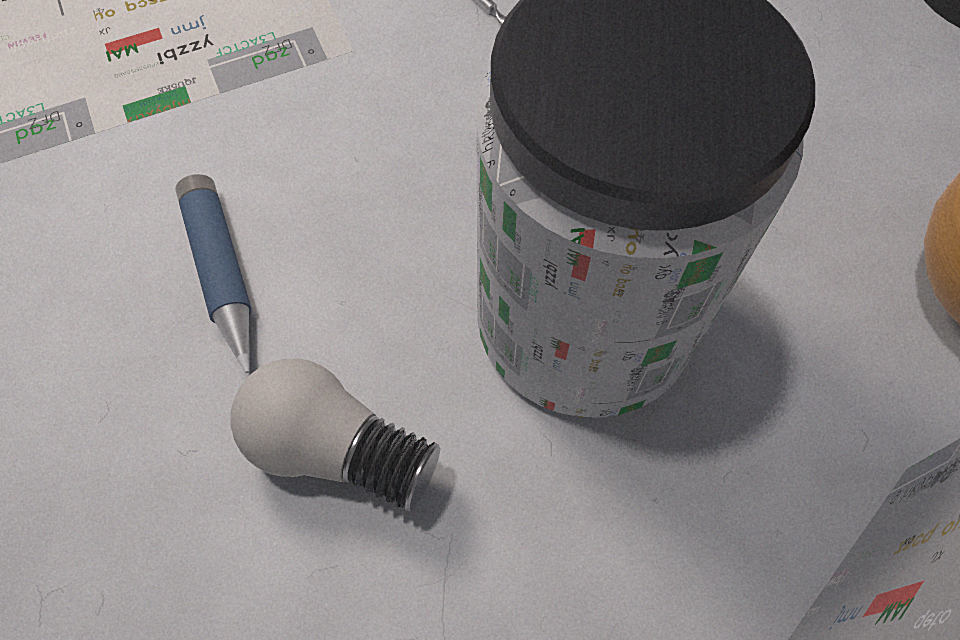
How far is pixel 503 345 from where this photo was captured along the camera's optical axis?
0.286 meters

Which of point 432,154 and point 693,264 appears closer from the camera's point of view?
point 693,264

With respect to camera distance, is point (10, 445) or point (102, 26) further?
point (102, 26)

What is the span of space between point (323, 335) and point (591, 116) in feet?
0.558

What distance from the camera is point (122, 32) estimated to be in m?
0.398

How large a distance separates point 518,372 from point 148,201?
18.5cm

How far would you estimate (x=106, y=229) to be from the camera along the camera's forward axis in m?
0.348

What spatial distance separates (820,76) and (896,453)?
186 mm

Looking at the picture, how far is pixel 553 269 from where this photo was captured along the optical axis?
0.712 feet

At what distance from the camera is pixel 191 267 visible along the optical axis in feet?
1.116

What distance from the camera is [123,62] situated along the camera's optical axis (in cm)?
39.0

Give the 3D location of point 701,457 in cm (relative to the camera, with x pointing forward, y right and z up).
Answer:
(30.4, 8.3, -5.2)

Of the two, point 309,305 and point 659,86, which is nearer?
point 659,86

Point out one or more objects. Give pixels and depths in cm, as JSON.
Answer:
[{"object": "bulb", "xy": [326, 433], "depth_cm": 27.1}, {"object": "marker", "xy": [216, 262], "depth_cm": 32.2}]

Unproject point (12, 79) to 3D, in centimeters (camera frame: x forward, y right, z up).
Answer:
(38.5, -22.3, 11.5)

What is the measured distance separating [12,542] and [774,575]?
10.71 inches

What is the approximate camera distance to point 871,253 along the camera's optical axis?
0.343 metres

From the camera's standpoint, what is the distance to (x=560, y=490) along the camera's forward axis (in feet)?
0.979
